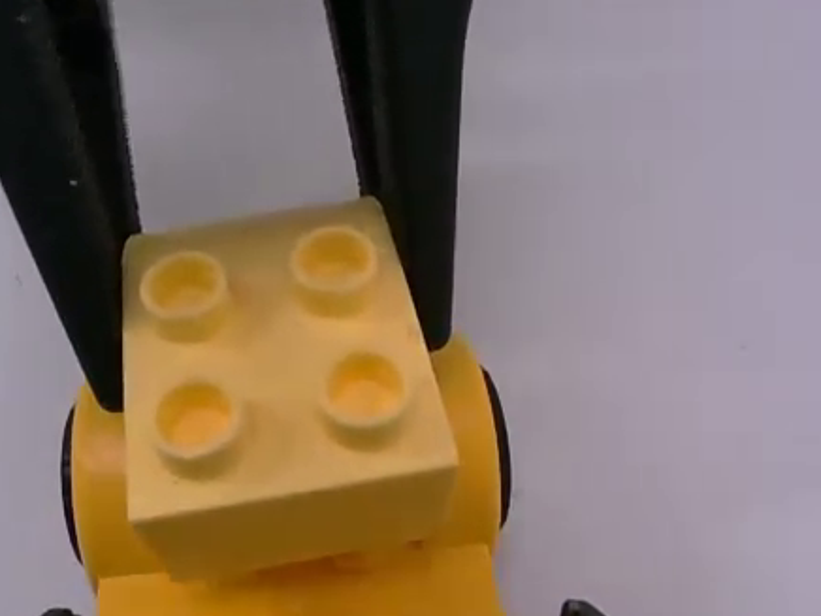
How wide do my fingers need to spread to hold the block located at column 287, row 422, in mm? approx. 33 millimetres
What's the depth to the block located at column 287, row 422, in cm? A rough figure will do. approx. 8 centimetres
